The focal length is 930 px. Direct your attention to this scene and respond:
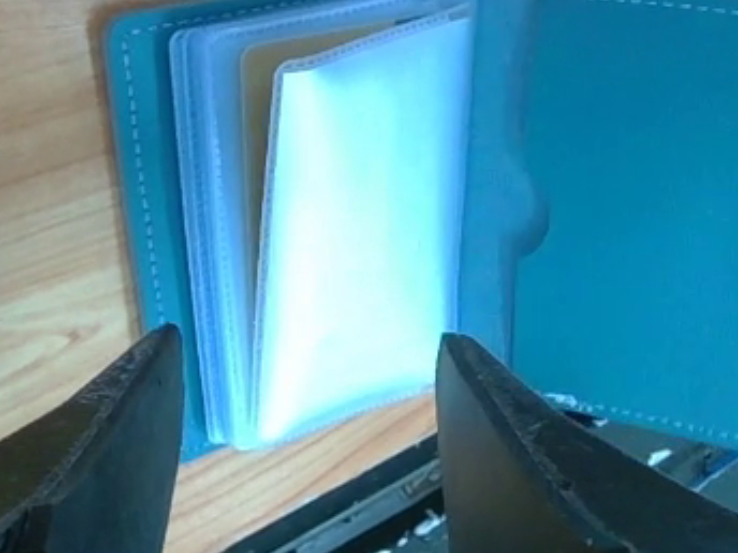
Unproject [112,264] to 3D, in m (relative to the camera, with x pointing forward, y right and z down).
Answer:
(0.187, -0.053, -0.002)

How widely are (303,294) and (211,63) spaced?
0.053m

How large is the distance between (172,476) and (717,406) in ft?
0.443

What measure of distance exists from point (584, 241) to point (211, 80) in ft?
0.291

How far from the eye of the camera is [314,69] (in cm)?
16.9

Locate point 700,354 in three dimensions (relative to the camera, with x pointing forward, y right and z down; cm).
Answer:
(21.1, 7.3, 1.7)

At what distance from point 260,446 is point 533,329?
68mm

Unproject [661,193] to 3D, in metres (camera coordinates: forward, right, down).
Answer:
(0.193, 0.060, -0.017)

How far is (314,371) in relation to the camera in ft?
0.676

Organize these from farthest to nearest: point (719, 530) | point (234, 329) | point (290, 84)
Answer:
point (234, 329) > point (290, 84) > point (719, 530)

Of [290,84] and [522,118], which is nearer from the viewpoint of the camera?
[290,84]

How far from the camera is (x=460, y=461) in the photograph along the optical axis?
125mm

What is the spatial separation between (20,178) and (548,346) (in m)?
0.122

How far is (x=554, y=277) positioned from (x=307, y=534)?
10.8 centimetres

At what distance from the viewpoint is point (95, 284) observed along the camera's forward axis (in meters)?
0.187

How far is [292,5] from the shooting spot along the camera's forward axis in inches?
6.94

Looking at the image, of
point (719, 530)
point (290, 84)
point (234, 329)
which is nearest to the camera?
point (719, 530)

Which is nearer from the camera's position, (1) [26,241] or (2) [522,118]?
(1) [26,241]

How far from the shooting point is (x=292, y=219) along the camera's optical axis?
183 millimetres

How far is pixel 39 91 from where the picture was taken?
0.163 meters

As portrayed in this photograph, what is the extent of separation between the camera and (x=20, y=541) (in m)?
0.069

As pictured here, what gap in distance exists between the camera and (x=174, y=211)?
0.183 m
